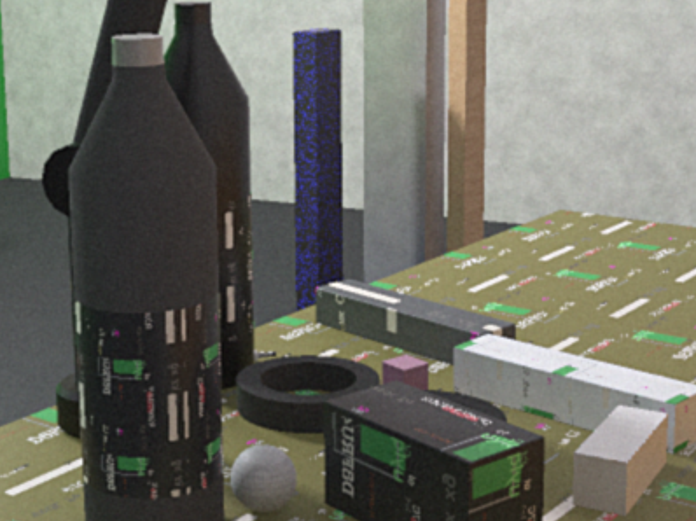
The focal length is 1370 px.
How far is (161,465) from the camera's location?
816 millimetres

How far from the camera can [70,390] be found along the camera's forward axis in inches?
39.94

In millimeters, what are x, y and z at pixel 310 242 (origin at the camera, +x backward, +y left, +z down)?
(-2902, 80, -39)

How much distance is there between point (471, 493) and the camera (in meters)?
0.80

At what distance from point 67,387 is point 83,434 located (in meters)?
0.19

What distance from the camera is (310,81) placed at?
9.232 ft

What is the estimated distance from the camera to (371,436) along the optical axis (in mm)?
861

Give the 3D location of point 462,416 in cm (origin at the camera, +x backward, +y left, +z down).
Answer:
(-86.7, -7.0, 9.7)

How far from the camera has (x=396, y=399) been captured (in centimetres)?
89.6

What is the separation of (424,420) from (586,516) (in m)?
0.13

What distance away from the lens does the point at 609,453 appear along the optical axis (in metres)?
0.90

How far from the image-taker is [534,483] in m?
0.84

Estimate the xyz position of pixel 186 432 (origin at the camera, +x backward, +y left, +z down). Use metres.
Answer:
(-0.818, 0.096, 0.102)

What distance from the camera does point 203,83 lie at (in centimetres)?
106.4

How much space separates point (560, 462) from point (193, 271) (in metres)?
0.33
